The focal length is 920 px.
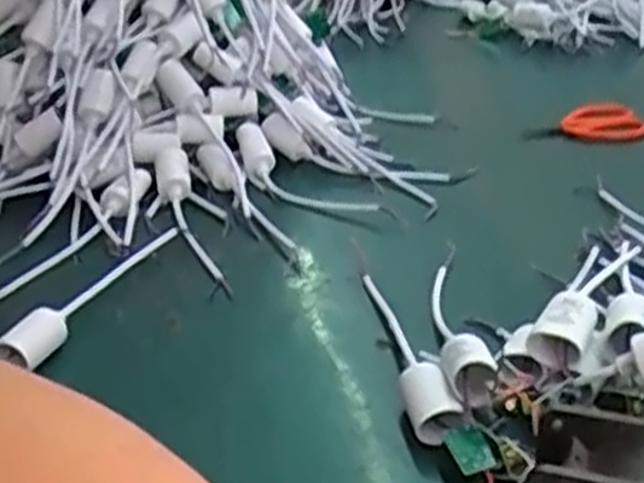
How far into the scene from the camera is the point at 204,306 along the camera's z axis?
2.095 ft

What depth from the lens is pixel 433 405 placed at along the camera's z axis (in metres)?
0.50

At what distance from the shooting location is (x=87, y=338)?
0.60 metres

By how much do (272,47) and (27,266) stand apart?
29.7 cm

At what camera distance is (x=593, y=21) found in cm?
118.5

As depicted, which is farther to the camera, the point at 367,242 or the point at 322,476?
the point at 367,242

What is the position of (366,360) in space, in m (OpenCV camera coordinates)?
(0.028, 0.074, 0.578)

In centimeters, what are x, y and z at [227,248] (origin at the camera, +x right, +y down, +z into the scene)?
(-7.5, 0.5, 72.9)

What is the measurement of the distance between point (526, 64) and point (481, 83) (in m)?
0.07

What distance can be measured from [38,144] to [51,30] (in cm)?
10.1

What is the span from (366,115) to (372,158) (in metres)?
0.10

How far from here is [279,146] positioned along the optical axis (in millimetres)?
872

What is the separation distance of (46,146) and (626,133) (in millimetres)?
555

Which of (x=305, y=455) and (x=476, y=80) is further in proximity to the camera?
(x=476, y=80)

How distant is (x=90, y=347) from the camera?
593 mm

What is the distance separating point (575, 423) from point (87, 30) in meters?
0.58

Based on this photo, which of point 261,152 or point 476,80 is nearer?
point 261,152

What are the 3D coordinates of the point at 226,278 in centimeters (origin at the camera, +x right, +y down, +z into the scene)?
(-7.1, 2.7, 68.5)

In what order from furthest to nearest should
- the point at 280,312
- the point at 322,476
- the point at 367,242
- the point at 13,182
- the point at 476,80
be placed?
the point at 476,80, the point at 13,182, the point at 367,242, the point at 280,312, the point at 322,476

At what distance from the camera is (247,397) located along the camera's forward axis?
1.826ft

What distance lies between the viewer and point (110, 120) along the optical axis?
0.79m

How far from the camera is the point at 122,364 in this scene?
1.905 feet

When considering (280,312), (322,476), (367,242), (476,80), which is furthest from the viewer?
(476,80)
